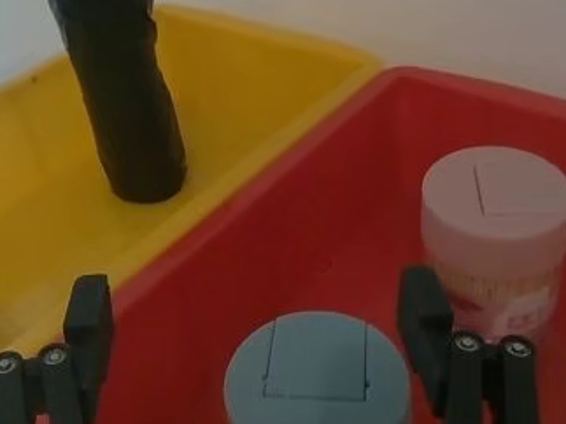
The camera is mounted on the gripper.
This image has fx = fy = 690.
What's the distance from my viewpoint to the grey-lidded jar @ (312, 377)?
19.3 centimetres

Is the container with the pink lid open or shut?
It is shut, with its pink lid on.

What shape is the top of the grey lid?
The top of the grey lid is round.

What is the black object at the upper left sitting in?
The yellow bin

How far is pixel (191, 141) located from the grey-lidded jar @ (312, 377)?
25.9 centimetres

